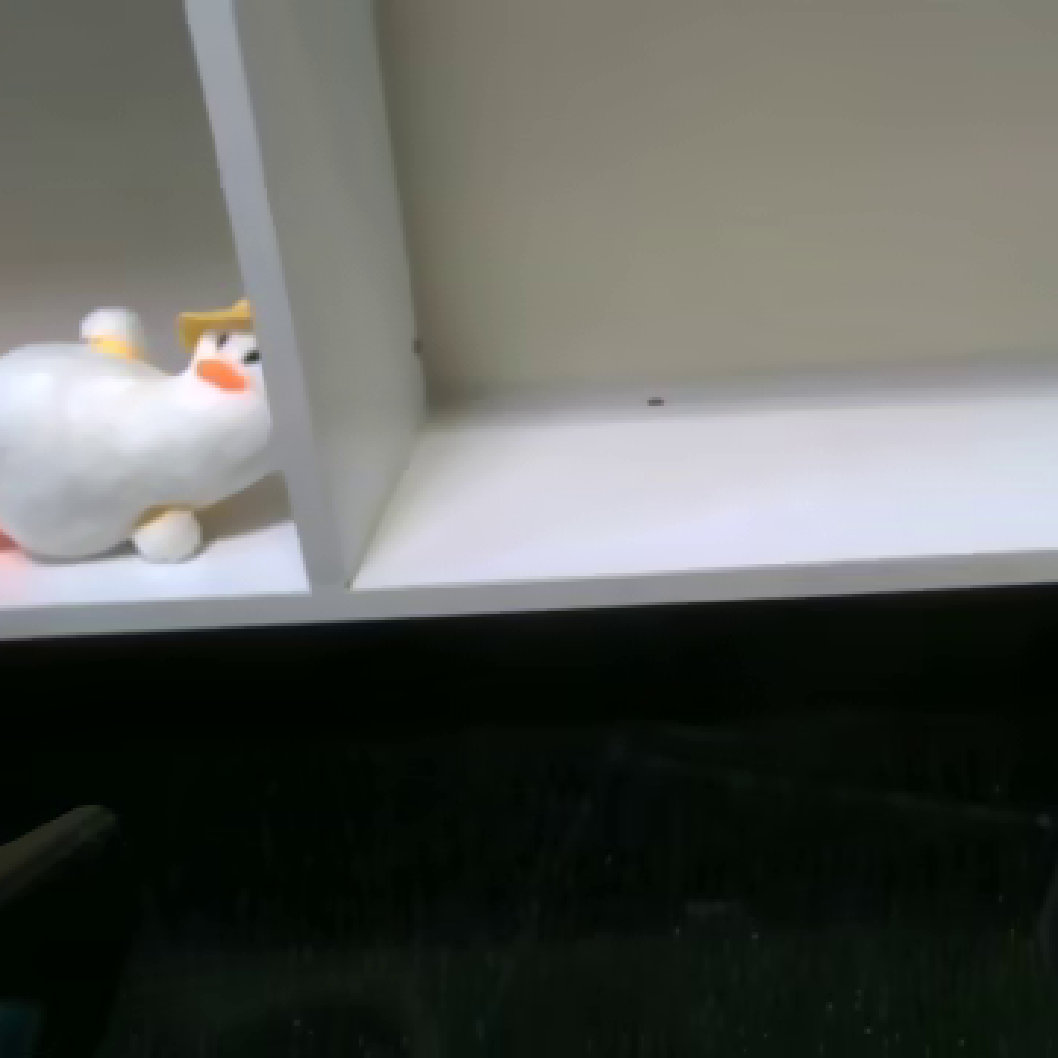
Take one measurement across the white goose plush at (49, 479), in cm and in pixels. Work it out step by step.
True size ≈ 7.3 cm
Edges: (42, 345), (54, 557)
Apparent size = √((54 - 42)² + (557 - 345)²) = 212 px
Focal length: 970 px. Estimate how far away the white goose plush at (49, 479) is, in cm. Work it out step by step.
Distance from the camera = focal length × true size / apparent size = 970 × 7.3 / 212 = 33.4 cm
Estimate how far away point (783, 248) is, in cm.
45.7
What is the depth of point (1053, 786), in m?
0.334
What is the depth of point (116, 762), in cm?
38.7
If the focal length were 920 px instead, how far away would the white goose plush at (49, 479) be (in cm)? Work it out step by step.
Distance from the camera = focal length × true size / apparent size = 920 × 7.3 / 212 = 31.7 cm
